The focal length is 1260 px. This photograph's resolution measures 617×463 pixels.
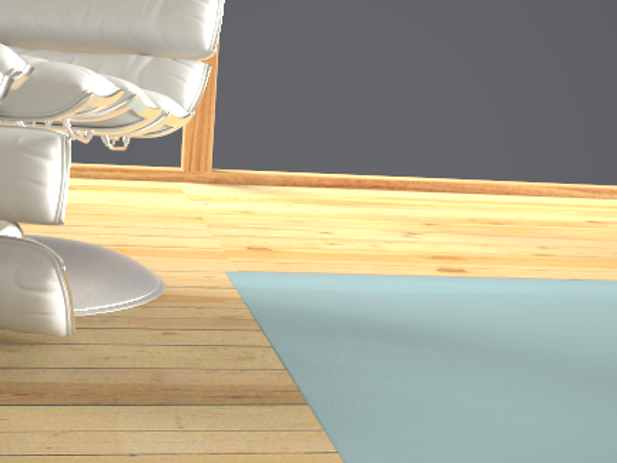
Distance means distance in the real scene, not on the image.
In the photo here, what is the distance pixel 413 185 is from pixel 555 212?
456 mm

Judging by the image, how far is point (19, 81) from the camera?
1409mm

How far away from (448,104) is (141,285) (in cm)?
180

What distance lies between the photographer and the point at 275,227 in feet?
9.54

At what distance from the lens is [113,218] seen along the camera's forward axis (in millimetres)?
2880

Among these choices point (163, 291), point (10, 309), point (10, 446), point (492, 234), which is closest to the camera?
point (10, 446)

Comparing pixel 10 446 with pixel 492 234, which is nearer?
pixel 10 446

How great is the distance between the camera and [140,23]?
88.4 inches

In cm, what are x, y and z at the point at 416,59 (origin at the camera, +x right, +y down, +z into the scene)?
(32, -51, 367)

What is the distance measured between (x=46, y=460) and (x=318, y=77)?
2404 mm

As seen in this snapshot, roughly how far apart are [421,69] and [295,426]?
2316mm

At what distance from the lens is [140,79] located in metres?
2.19

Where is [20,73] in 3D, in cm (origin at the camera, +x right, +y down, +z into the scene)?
(-32, -17, 138)

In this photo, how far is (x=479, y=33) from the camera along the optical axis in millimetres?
3693

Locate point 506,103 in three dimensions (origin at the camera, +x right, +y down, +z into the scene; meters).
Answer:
(0.59, -0.38, 3.75)

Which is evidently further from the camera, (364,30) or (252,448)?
(364,30)

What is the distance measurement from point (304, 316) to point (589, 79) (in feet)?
6.65

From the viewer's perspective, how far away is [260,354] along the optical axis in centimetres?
181

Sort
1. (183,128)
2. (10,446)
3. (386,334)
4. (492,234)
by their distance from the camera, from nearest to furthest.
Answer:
(10,446) → (386,334) → (492,234) → (183,128)

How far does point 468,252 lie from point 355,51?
1079 millimetres

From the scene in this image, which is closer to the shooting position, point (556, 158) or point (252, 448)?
point (252, 448)

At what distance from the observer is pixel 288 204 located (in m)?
3.28

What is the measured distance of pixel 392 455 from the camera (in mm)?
1422
